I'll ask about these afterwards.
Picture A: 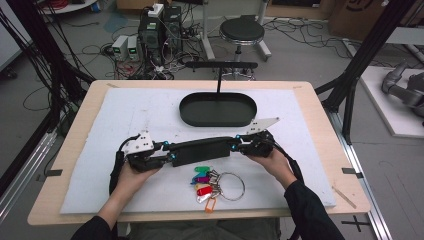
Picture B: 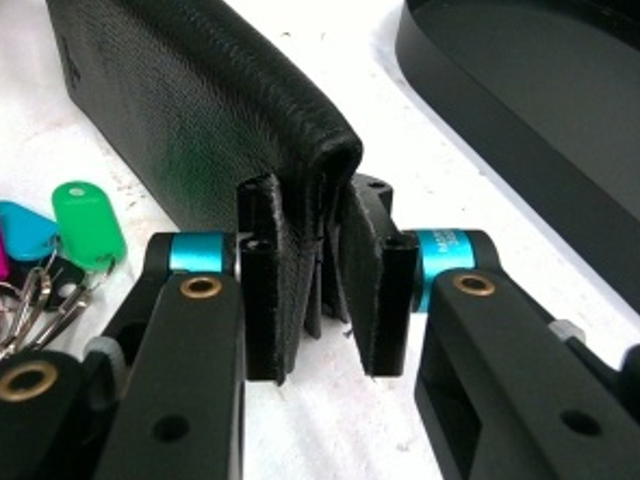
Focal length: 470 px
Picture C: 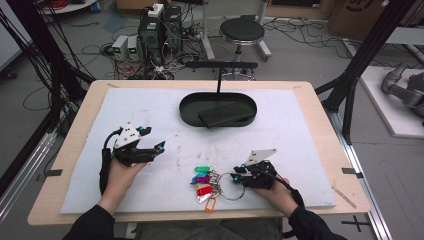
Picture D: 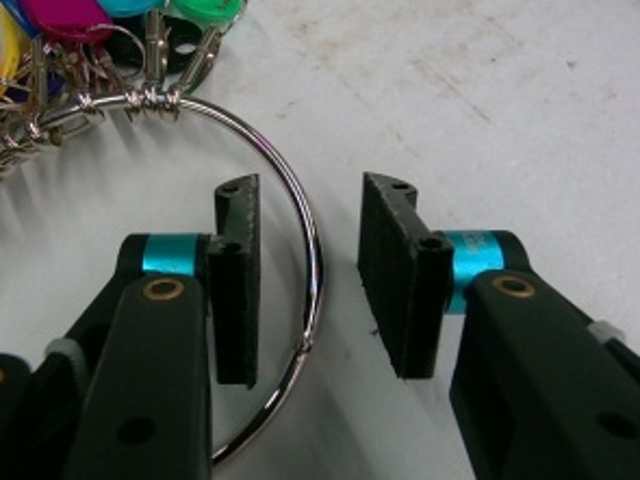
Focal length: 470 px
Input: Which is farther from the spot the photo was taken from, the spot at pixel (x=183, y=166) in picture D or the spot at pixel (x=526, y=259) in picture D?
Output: The spot at pixel (x=183, y=166) in picture D.
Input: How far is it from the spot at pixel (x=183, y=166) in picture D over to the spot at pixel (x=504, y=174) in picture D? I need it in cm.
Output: About 8.3 centimetres.
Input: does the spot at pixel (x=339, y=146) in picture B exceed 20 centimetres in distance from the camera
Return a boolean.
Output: False
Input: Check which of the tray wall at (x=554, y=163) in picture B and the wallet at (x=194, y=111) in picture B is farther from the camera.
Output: The tray wall.
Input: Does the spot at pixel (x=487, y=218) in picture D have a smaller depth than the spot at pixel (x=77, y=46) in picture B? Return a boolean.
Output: True
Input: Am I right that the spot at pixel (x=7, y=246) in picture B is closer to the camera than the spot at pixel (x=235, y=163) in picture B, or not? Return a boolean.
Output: False
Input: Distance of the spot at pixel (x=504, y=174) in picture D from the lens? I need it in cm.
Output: About 12.4 centimetres.
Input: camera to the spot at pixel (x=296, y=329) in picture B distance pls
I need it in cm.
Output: About 12.8 centimetres.
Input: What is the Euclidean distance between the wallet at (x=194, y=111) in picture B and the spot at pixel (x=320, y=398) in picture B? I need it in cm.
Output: About 9.8 centimetres.
